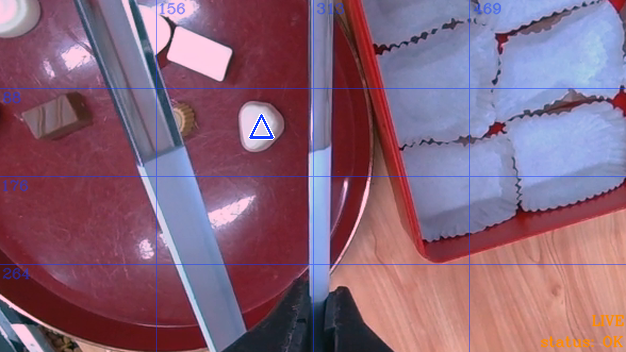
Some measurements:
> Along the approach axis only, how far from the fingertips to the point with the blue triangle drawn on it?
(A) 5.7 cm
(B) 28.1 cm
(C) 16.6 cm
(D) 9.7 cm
(C)
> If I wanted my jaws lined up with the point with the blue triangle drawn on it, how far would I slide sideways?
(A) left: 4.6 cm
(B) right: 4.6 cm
(A)
